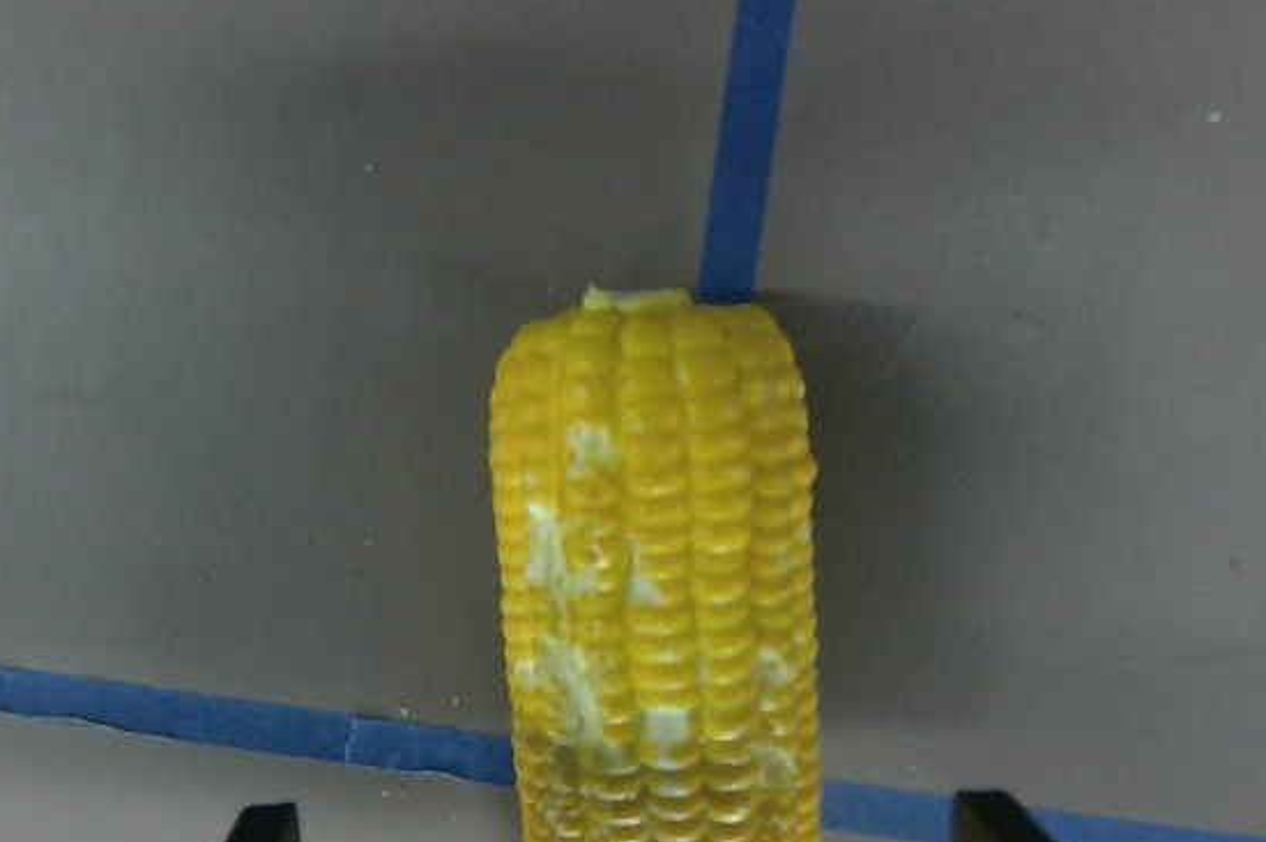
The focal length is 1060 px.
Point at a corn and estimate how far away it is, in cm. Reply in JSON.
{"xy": [650, 452], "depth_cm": 14.5}
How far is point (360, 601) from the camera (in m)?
0.20
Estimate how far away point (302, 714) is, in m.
0.20
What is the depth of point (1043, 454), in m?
0.19
